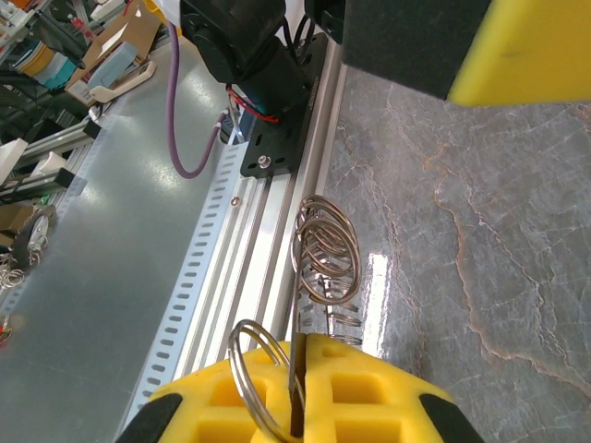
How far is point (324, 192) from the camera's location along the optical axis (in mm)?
316

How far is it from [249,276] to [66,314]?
0.284 metres

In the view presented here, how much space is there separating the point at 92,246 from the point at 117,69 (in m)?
0.384

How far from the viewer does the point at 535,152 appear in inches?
9.31

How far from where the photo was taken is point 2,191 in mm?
783

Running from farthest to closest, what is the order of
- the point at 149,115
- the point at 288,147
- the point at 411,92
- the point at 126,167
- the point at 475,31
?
the point at 149,115 > the point at 126,167 > the point at 288,147 > the point at 411,92 > the point at 475,31

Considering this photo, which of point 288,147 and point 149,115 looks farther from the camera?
point 149,115

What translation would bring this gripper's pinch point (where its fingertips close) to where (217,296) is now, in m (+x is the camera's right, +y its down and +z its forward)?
(-0.073, 0.035, 0.228)

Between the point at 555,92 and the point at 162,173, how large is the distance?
1.591ft

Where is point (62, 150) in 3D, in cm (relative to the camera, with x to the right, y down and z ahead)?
(-50.1, -14.3, 75.6)

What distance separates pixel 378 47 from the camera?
0.254 ft

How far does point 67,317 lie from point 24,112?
3.731 meters

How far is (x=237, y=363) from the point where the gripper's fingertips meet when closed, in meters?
0.025

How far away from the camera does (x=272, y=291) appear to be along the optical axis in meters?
0.295

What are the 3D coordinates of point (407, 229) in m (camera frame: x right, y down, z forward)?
(0.077, 0.008, 0.258)

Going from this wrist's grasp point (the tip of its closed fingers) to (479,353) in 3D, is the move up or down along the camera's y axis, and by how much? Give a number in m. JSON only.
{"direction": "down", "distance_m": 0.040}

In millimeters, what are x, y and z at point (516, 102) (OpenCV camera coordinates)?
(39, -21, 64)

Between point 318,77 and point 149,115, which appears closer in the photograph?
point 318,77

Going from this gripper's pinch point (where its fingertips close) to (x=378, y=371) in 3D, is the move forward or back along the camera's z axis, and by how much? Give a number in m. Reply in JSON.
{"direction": "back", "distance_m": 0.022}

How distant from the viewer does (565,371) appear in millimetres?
176

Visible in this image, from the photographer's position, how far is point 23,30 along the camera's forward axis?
2843mm

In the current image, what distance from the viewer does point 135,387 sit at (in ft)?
1.065

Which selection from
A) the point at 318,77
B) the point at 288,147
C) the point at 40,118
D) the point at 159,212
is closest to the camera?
the point at 288,147

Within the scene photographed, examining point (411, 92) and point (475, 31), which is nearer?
point (475, 31)

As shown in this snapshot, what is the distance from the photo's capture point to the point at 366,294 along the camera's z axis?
0.821 feet

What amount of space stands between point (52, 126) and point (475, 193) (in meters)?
3.740

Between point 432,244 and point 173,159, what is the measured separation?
26.1 centimetres
